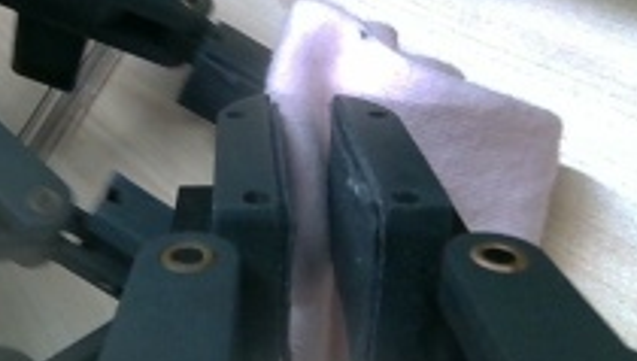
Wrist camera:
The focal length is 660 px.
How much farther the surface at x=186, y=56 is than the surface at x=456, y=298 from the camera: 8 cm.
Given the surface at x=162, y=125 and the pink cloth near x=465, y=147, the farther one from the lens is the surface at x=162, y=125.
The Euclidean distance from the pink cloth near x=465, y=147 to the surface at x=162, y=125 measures 12 cm.
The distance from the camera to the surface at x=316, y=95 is 10 cm.
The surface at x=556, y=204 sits 13 cm from the camera.
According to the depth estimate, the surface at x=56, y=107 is 22 cm from the camera.
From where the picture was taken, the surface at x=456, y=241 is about 7 cm away.
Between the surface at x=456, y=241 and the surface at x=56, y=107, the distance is 18 cm.
